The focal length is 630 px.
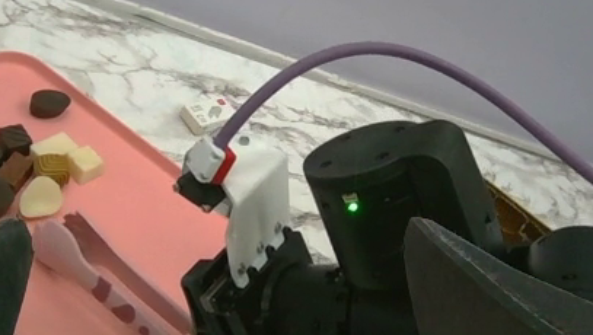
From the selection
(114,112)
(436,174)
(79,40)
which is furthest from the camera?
(79,40)

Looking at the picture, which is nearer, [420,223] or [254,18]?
[420,223]

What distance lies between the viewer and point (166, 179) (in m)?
0.572

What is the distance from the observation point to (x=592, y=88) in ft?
3.080

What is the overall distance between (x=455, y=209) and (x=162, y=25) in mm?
555

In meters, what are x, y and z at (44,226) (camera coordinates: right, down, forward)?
(-0.185, 0.043, 0.449)

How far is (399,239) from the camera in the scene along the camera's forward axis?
10.97 inches

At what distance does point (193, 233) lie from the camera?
0.546m

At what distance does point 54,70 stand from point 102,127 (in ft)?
0.242

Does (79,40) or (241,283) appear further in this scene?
(79,40)

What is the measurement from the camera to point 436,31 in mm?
833

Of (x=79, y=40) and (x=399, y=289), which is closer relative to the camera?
(x=399, y=289)

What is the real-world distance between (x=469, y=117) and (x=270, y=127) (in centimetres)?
37.2

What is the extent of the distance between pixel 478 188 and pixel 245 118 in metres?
0.117

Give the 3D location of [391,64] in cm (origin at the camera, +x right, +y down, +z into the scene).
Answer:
(12.6, -13.9, 86.4)

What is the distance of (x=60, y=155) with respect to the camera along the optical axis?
503 mm

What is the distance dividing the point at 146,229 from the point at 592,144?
78.4cm

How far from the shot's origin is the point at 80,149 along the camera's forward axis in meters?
0.526

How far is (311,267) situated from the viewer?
0.352 metres

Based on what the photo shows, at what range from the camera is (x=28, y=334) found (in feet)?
1.368

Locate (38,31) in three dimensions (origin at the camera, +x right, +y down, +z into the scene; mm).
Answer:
(-266, -140, 627)

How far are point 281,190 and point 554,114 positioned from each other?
0.731 m

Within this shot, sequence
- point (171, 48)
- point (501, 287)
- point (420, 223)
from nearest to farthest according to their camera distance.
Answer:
point (501, 287)
point (420, 223)
point (171, 48)
